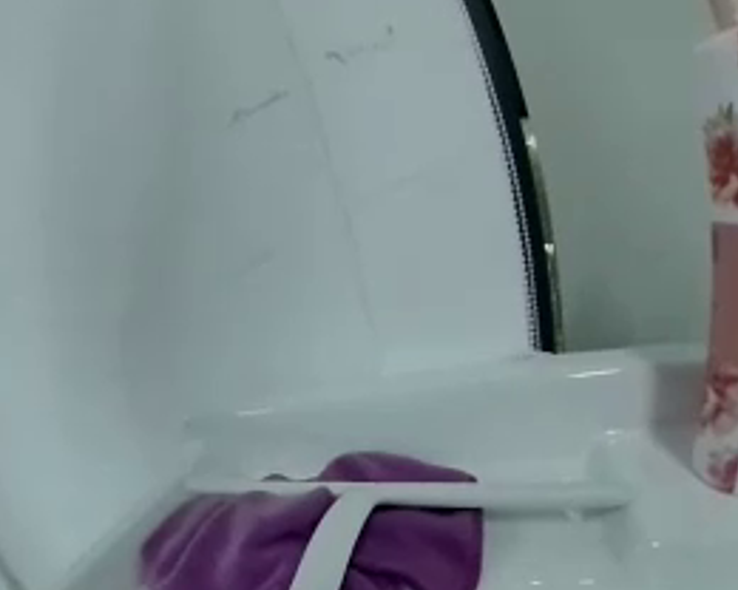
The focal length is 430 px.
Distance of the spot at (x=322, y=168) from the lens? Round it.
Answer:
27cm
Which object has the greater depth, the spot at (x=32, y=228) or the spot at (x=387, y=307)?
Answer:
the spot at (x=32, y=228)
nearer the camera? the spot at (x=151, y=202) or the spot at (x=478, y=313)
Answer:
the spot at (x=478, y=313)
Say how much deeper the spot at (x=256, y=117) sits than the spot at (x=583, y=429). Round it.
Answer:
4cm
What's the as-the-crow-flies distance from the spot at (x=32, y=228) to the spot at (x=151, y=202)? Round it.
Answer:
16cm
